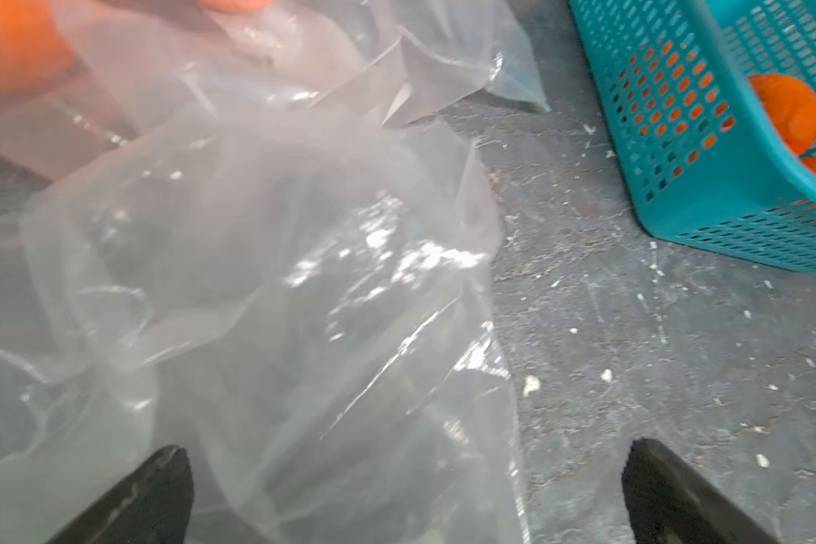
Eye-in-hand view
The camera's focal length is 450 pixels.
* **side shift to align with the teal basket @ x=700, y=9:** 17.4 centimeters to the right.
* **the orange @ x=794, y=107 in-plane gripper correction:** 30.3 centimeters to the right and 0.1 centimeters up.
* **in-hand camera vertical offset from the tool axis to the teal basket:** 7.1 centimeters up.
* **fingertip plane to the orange @ x=794, y=107:** 29.2 centimeters.
* **range to the teal basket:** 27.0 centimeters.
